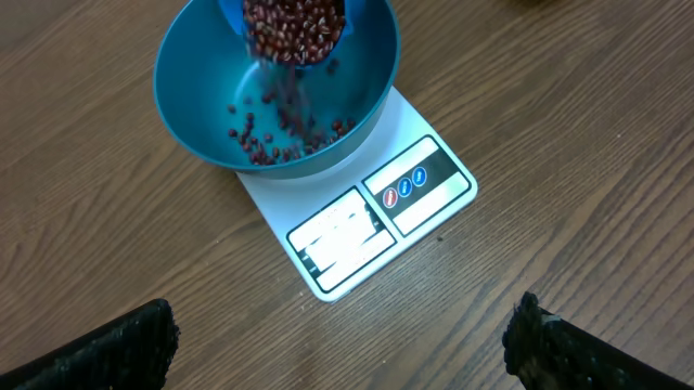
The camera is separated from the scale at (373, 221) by 27.2 cm.
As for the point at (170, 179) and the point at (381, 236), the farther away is the point at (170, 179).
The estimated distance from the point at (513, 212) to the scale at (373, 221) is 11.1 cm.
